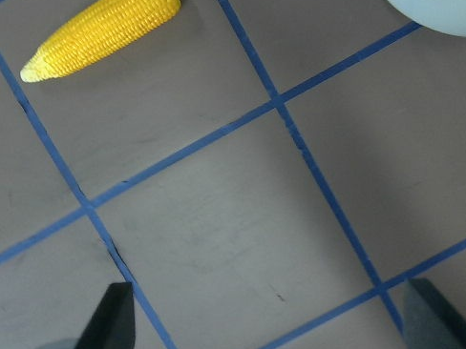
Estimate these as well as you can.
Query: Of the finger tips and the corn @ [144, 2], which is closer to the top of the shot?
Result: The corn @ [144, 2] is closer to the top edge than the finger tips.
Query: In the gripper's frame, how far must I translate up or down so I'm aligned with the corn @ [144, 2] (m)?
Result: Shift 0.154 m up.
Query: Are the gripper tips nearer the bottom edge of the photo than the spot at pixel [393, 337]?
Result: No.
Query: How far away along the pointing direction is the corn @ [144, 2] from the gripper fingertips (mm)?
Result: Estimated 285 mm.
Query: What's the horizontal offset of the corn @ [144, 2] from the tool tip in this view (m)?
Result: Looks like 0.096 m to the left.
